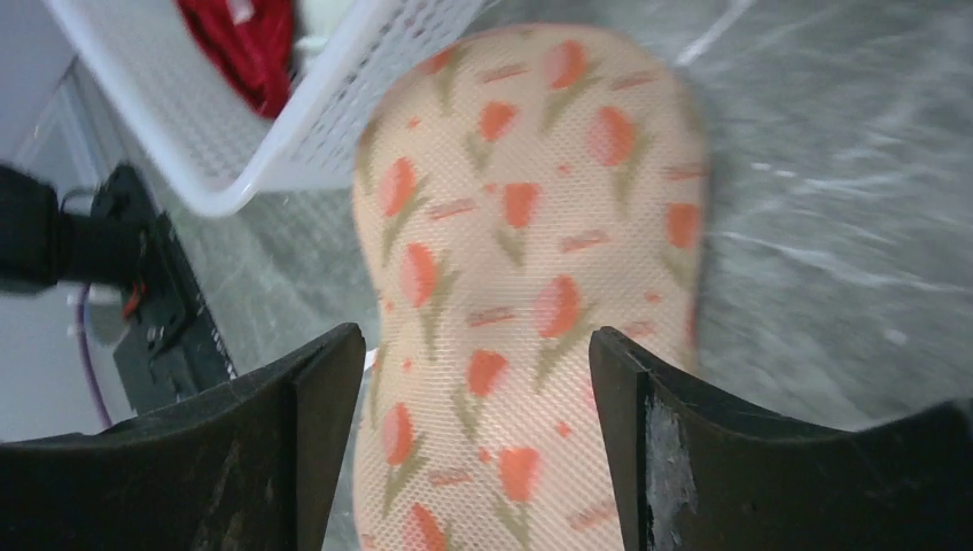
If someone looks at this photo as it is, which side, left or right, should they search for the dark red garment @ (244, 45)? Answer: left
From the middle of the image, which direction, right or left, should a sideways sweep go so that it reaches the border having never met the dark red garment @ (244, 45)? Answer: right
